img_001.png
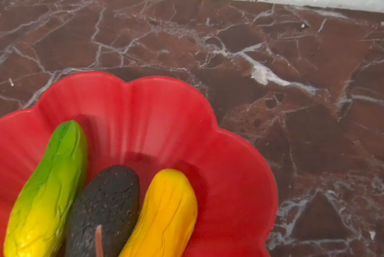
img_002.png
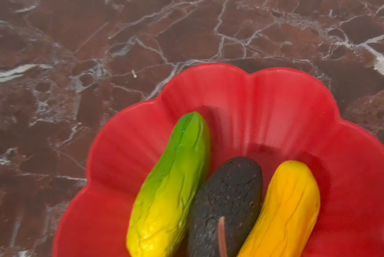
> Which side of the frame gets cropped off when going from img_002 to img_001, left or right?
left
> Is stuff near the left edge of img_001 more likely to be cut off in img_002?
no
